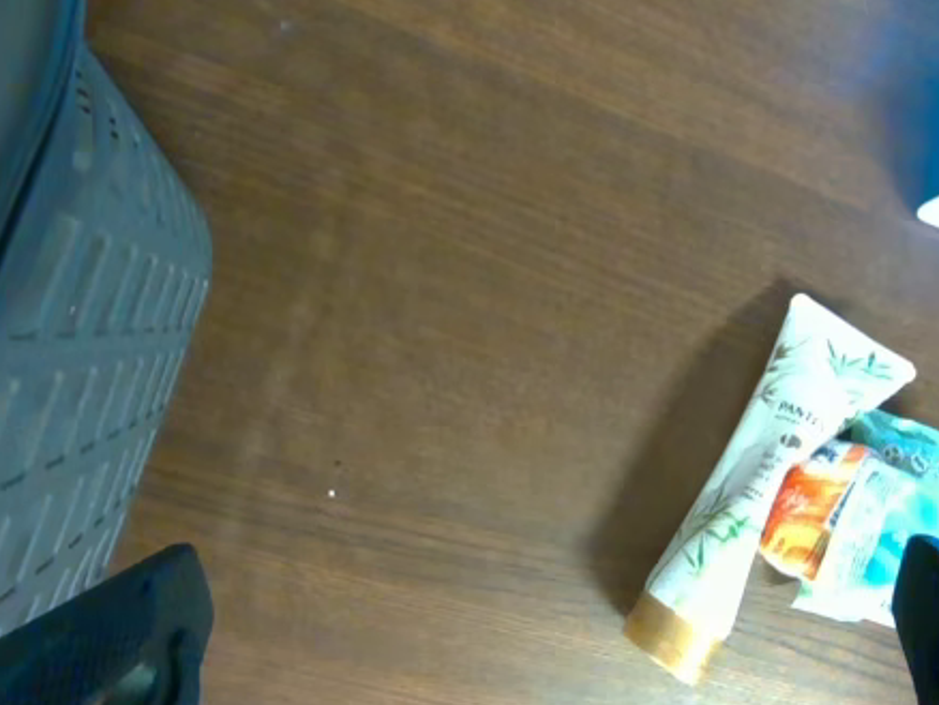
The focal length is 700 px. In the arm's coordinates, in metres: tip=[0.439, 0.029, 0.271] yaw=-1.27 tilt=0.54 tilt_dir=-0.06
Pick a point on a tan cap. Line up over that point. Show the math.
Tan cap: at (680, 646)
Spot straight below the gripper: (445, 419)
Gap right in the image ~ 0.117 m
Gap up in the image ~ -0.112 m
Image right, in the arm's axes = (cos(yaw), sin(yaw)) = (cos(-1.27), sin(-1.27)) = (0.296, -0.955)
Image up, in the arm's axes = (-sin(yaw), cos(yaw)) = (0.955, 0.296)
Move = gap right * image right + gap up * image up = 0.117 * (0.296, -0.955) + (-0.112) * (0.955, 0.296) = (-0.072, -0.145) m
Target = tip + move = (0.439, 0.029) + (-0.072, -0.145) = (0.367, -0.116) m
Length of the move = sqrt((-0.072)**2 + (-0.145)**2) = 0.162 m
Lined up already (within 0.02 m)? 0.162 >= 0.02, so no
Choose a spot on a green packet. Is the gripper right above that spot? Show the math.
Green packet: at (901, 504)
Spot straight below the gripper: (445, 419)
Gap right in the image ~ 0.237 m
Gap up in the image ~ -0.043 m
Image right, in the arm's axes = (cos(yaw), sin(yaw)) = (cos(-1.27), sin(-1.27)) = (0.296, -0.955)
Image up, in the arm's axes = (-sin(yaw), cos(yaw)) = (0.955, 0.296)
Move = gap right * image right + gap up * image up = 0.237 * (0.296, -0.955) + (-0.043) * (0.955, 0.296) = (0.029, -0.239) m
Target = tip + move = (0.439, 0.029) + (0.029, -0.239) = (0.468, -0.210) m
Length of the move = sqrt(0.029**2 + (-0.239)**2) = 0.241 m
Lined up (within 0.02 m)? 0.241 >= 0.02, so no
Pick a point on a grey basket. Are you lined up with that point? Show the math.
Grey basket: at (28, 436)
Spot straight below the gripper: (445, 419)
Gap right in the image ~ -0.107 m
Gap up in the image ~ 0.012 m (as if seen from straight overhead; perspective puts the point's pixel below the landing spot)
Image right, in the arm's axes = (cos(yaw), sin(yaw)) = (cos(-1.27), sin(-1.27)) = (0.296, -0.955)
Image up, in the arm's axes = (-sin(yaw), cos(yaw)) = (0.955, 0.296)
Move = gap right * image right + gap up * image up = -0.107 * (0.296, -0.955) + 0.012 * (0.955, 0.296) = (-0.020, 0.106) m
Target = tip + move = (0.439, 0.029) + (-0.020, 0.106) = (0.419, 0.135) m
Length of the move = sqrt((-0.020)**2 + 0.106**2) = 0.108 m
Lined up (within 0.02 m)? 0.108 >= 0.02, so no
